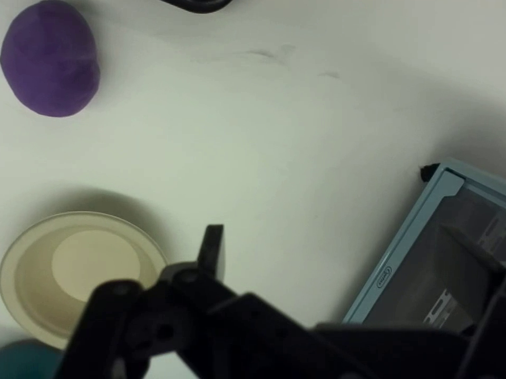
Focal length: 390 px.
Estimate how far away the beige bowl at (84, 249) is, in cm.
39.0
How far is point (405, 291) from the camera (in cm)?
46.4
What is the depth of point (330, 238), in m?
0.437
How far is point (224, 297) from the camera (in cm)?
10.3
